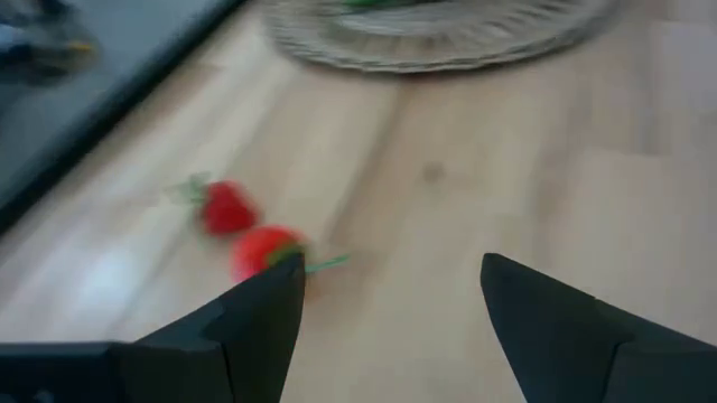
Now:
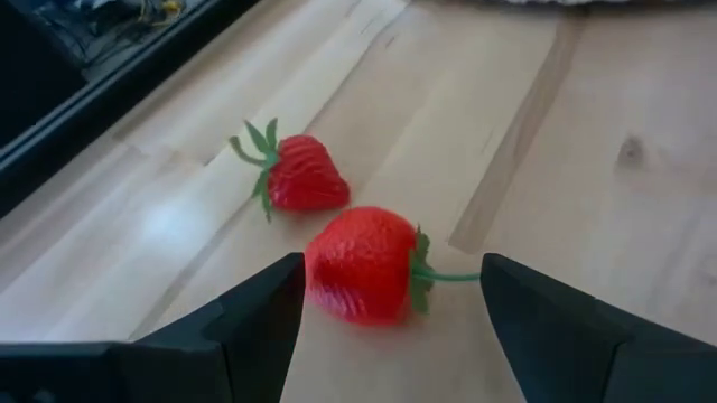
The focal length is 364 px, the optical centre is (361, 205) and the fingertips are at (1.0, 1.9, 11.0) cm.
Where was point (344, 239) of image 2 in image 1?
[255, 249]
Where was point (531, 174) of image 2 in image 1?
[374, 192]
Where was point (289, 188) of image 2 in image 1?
[218, 217]
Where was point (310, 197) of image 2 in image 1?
[233, 223]
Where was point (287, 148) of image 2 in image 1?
[213, 191]
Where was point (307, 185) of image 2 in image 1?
[229, 214]
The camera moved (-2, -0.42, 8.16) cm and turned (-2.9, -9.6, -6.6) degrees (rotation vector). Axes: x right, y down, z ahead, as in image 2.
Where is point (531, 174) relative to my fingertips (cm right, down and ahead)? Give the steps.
Match in image 1: (374, 192)
Lens distortion: small
Corrected for the turn = (374, 192) rotated by (2.9, 9.6, 6.6) degrees = (439, 178)
Shift in x = 439 - 531 = -92 px
Pixels from centre = 439 - 361 = 78 px
Depth = (focal length * move right - pixels from centre * move ahead) / shift = (364 * (-2) - 78 * 8.16) / (-92) = (-728 - 636.48) / (-92) = -1364.48 / (-92) = 14.8 cm
Right of the camera = (x - centre x) * depth / focal length = (531 - 361) * 14.8 / 364 = 6.9 cm
Down from the camera = (y - centre y) * depth / focal length = (174 - 205) * 14.8 / 364 = -1.3 cm
Offset = (right, down, depth) - fingertips = (6.9, -1.3, 14.8) - (1.0, 1.9, 11.0) = (5.9, -3.2, 3.8) cm
Is that point where the fingertips would close? no
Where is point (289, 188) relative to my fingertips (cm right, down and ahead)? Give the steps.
Match in image 1: (218, 217)
Lens distortion: small
Corrected for the turn = (218, 217) rotated by (2.9, 9.6, 6.6) degrees = (285, 186)
Shift in x = 285 - 289 = -4 px, too small to triangulate
Estimated depth ≈ 14.4 cm
Right of the camera = (x - centre x) * depth / focal length = (289 - 361) * 14.4 / 364 = -2.8 cm
Down from the camera = (y - centre y) * depth / focal length = (188 - 205) * 14.4 / 364 = -0.7 cm
Offset = (right, down, depth) - fingertips = (-2.8, -0.7, 14.4) - (1.0, 1.9, 11.0) = (-3.8, -2.6, 3.4) cm
Is that point where the fingertips would close? no
